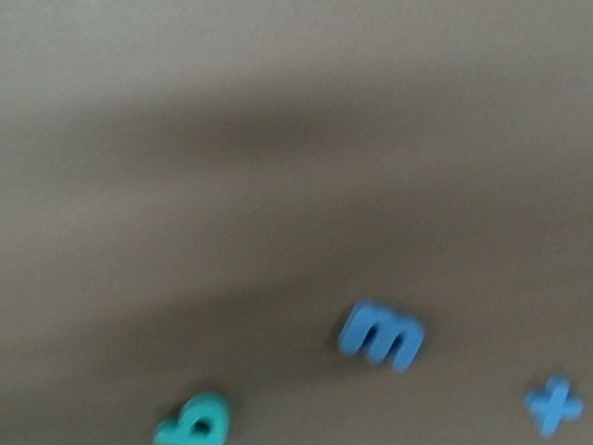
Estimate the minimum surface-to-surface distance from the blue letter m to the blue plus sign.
70mm

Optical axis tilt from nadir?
19 deg

